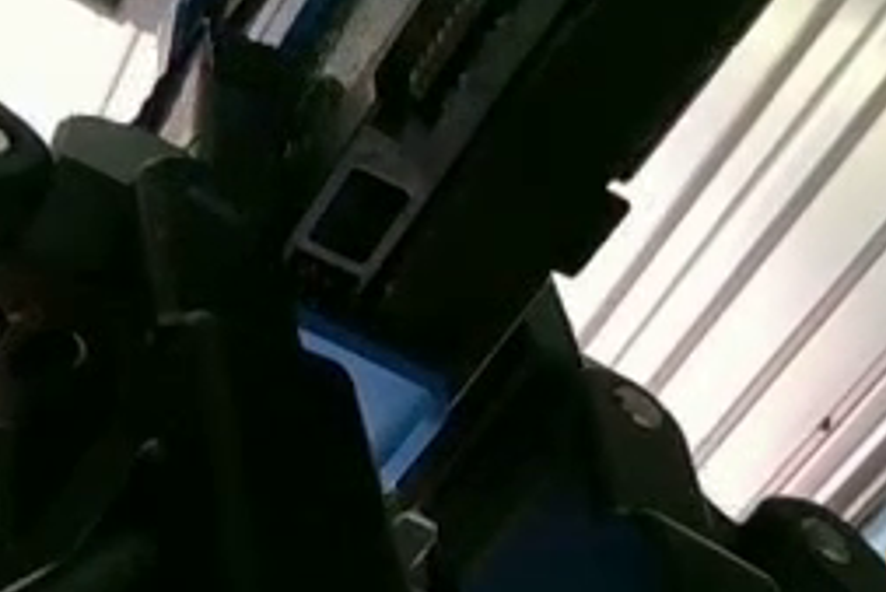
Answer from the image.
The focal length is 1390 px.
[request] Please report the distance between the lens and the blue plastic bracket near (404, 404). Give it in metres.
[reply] About 0.125 metres
